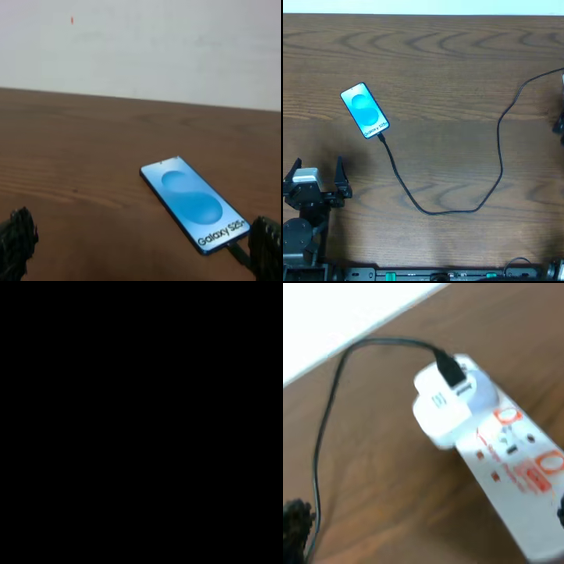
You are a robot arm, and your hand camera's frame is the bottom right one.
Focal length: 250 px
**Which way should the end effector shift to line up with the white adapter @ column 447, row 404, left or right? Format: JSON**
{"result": "right"}

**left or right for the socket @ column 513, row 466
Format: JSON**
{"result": "right"}

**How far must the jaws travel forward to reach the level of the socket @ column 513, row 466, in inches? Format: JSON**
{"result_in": 3.5}

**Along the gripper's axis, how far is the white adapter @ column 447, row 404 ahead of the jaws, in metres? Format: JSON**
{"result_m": 0.121}

